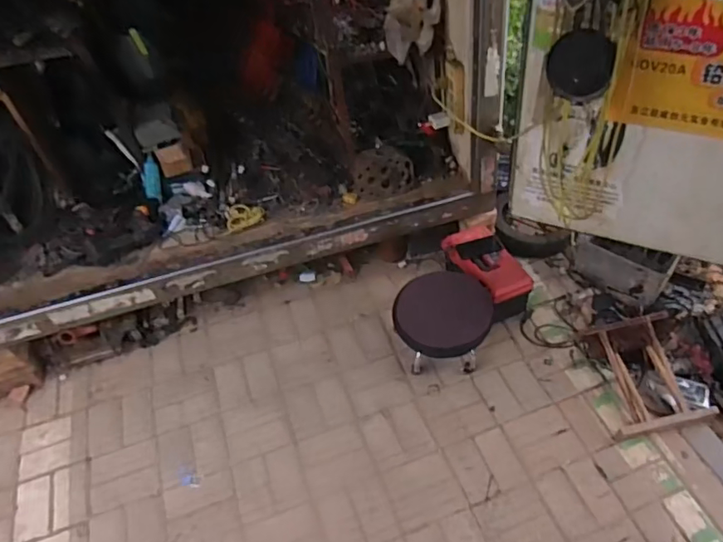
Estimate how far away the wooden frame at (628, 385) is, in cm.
169.0
